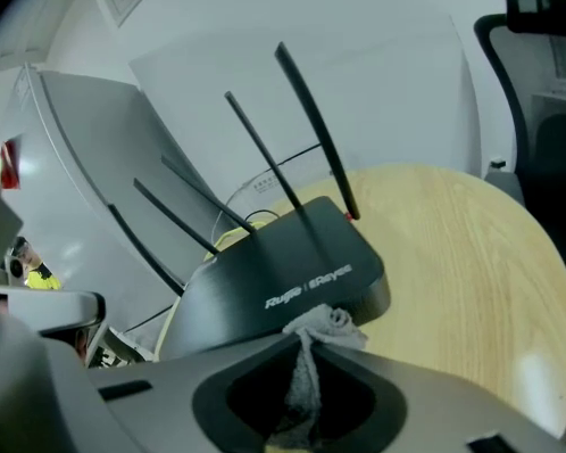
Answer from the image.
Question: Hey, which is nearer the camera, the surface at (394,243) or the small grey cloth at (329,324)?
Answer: the small grey cloth at (329,324)

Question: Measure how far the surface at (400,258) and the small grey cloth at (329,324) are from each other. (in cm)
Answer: about 9.8 cm

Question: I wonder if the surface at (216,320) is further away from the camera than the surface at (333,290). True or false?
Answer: true

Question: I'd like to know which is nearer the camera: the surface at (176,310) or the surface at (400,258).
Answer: the surface at (400,258)

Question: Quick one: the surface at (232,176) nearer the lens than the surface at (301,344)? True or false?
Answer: false

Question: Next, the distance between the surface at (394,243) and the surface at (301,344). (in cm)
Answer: about 13.9 cm

